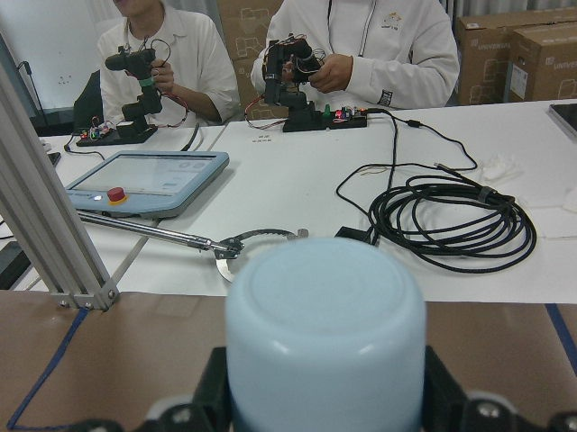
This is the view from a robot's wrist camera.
How far back from the point at (x=446, y=410) is the point at (x=257, y=167) along the optical axis?
Roughly 74.4 cm.
please estimate depth for the pale blue cup @ (x=325, y=334)
Roughly 10.3 cm.
Give me the depth of the point at (x=474, y=173).
Roughly 73.2 cm.
how far past the point at (x=540, y=385) is the point at (x=288, y=31), depth-wise
Roughly 92.2 cm.
Measure how far the pale blue cup @ (x=325, y=334) and the point at (x=445, y=55) are from each other.
Roughly 122.4 cm.
Estimate the camera's range to the point at (x=517, y=409).
Roughly 31.8 cm.
Is the point at (x=445, y=55) out past 200 cm from the camera? True or false?
False.
